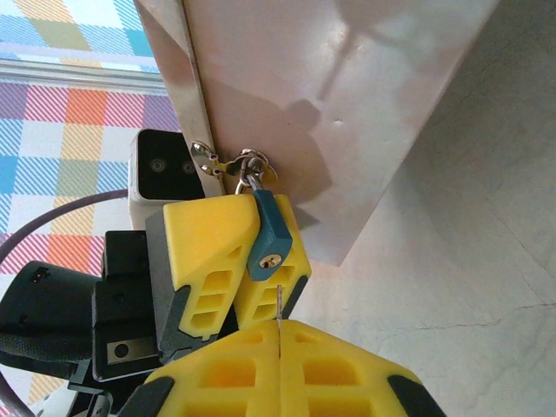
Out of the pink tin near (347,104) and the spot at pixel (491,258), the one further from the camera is the spot at pixel (491,258).
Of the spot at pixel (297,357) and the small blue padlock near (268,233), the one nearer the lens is the spot at pixel (297,357).
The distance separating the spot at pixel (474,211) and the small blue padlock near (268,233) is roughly 126 mm.
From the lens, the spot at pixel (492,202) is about 167 mm away.
